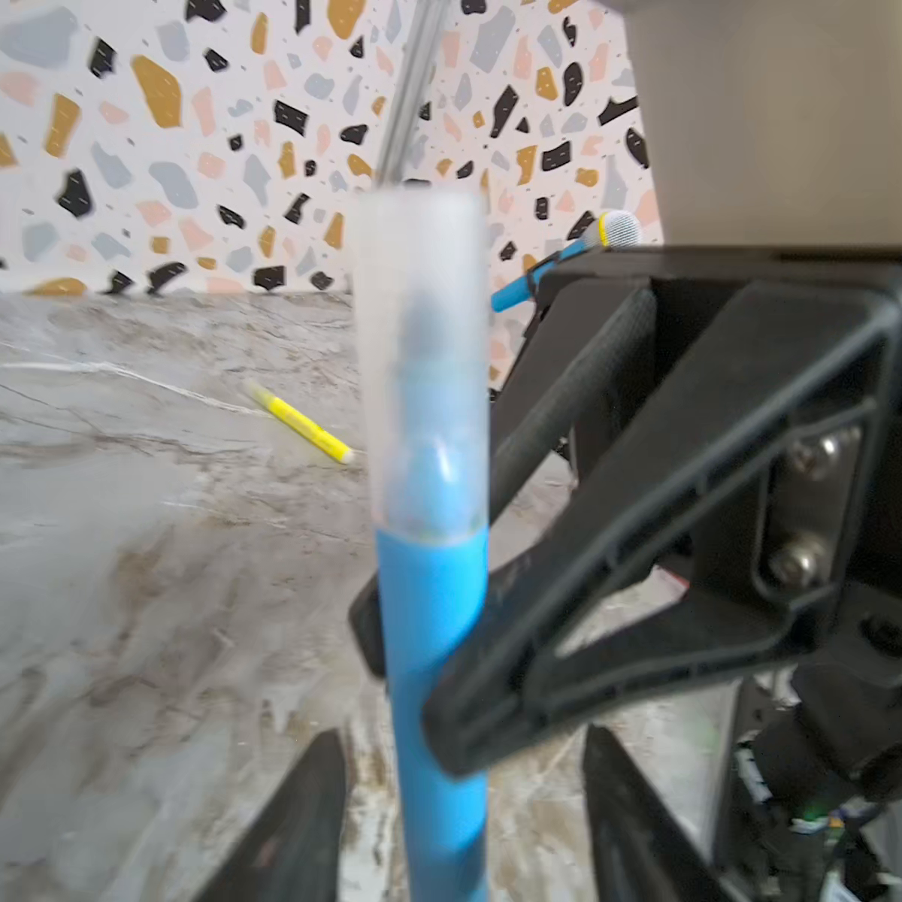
The blue pen located at <434, 617>, left or right of the fingertips, and how much? Report lengths in cm. Tell me briefly.
Answer:
Just about 0.5 centimeters left.
